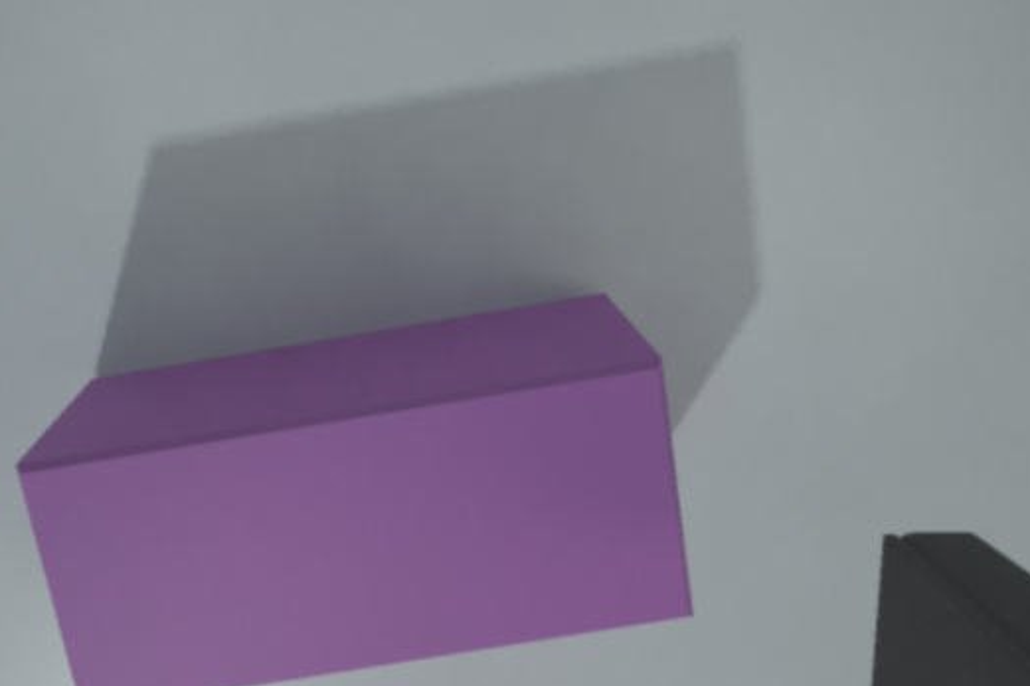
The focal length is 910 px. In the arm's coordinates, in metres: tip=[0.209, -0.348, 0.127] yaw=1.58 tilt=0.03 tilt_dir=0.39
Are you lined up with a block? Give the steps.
Block: pixel (360, 503)
Spot straight below the gripper: (399, 479)
Error right in the image ≈ -0.006 m
Error up in the image ≈ -0.004 m
Image right, in the arm's axes = (cos(yaw), sin(yaw)) = (cos(1.58), sin(1.58)) = (-0.009, 1.000)
Image up, in the arm's axes = (-sin(yaw), cos(yaw)) = (-1.000, -0.009)
Move = error right * image right + error up * image up = -0.006 * (-0.009, 1.000) + (-0.004) * (-1.000, -0.009) = (0.004, -0.006) m
New position = tip + move = (0.209, -0.348) + (0.004, -0.006) = (0.213, -0.354) m
Distance to move = sqrt(0.004^2 + (-0.006)^2) = 0.007 m
Lined up (within 0.02 m)? 0.007 < 0.02, so yes
